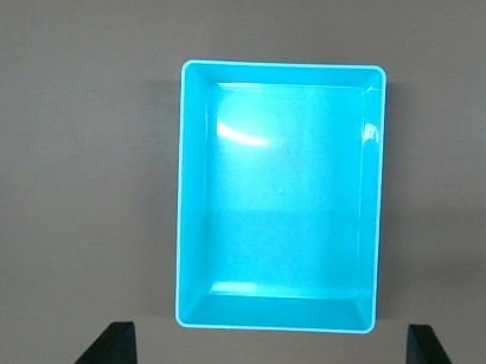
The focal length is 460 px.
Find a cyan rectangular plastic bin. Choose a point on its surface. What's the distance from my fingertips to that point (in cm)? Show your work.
Where the fingertips would meet: pixel (271, 350), depth ≈ 16.4 cm
Cyan rectangular plastic bin: pixel (279, 174), depth ≈ 64.6 cm
Forward = object depth - fingertip depth = 64.6 - 16.4 = 48.2 cm
Right of the fingertips ≈ -1.9 cm
Down from the fingertips ≈ -6.5 cm
Total distance = √(forward² + right² + down²) = √(48.2² + (-1.9)² + (-6.5)²) = 48.7 cm
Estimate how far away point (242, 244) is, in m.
0.650
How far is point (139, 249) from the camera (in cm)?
65.0
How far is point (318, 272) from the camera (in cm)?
65.1
